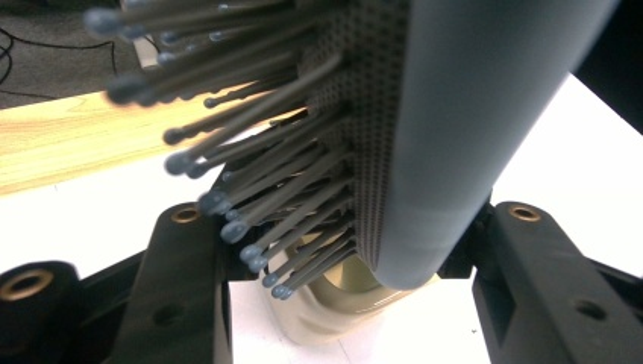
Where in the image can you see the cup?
(332, 311)

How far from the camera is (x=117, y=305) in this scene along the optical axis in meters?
0.066

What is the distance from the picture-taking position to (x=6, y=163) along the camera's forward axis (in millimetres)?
235

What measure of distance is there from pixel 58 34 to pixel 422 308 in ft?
5.097

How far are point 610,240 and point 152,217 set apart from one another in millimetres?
358

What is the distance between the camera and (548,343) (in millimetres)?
53

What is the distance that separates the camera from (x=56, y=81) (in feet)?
3.558

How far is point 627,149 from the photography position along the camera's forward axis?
33.6 cm

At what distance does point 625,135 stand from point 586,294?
405mm

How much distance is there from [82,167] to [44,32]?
1.366 meters

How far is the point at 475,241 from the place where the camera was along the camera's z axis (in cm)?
8.6

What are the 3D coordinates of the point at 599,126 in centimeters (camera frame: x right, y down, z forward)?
(29.6, -5.9, 34.7)

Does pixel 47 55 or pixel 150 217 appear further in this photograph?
pixel 47 55

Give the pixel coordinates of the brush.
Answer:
[423, 128]

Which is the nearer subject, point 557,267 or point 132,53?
point 557,267

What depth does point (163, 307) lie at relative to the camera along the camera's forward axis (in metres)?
0.055

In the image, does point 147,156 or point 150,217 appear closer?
point 150,217

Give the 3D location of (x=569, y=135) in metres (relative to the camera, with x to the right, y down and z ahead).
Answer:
(0.252, -0.048, 0.332)

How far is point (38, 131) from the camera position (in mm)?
253
